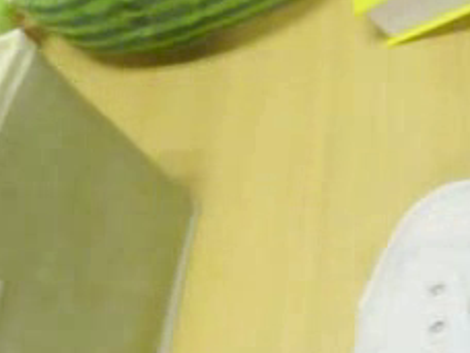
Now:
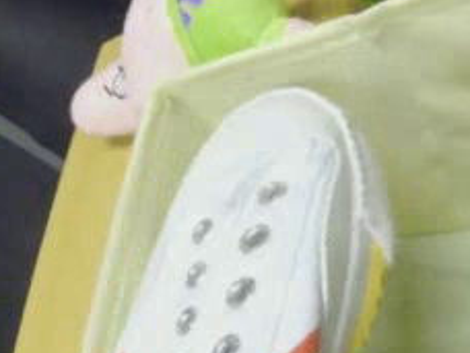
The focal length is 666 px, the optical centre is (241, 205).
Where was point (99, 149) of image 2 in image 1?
out of view
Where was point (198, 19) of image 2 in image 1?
out of view
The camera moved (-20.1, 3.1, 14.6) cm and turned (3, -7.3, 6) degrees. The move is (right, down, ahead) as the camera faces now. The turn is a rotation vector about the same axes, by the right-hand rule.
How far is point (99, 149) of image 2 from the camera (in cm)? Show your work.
Match in image 1: out of view, so can't triangulate
Depth by eye ≈ 59.6 cm
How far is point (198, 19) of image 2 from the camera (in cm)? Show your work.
Match in image 1: out of view, so can't triangulate
Depth by eye ≈ 41.4 cm
